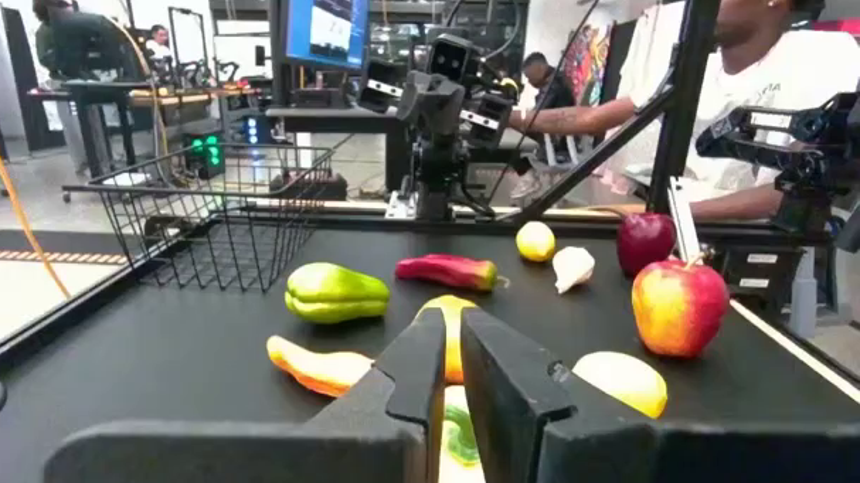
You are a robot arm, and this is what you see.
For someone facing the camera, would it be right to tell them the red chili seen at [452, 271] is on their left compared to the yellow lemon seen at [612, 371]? no
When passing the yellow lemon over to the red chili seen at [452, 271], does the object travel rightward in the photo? no
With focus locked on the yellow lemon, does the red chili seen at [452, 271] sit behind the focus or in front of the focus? behind the focus
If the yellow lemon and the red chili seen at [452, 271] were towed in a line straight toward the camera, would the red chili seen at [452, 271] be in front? no
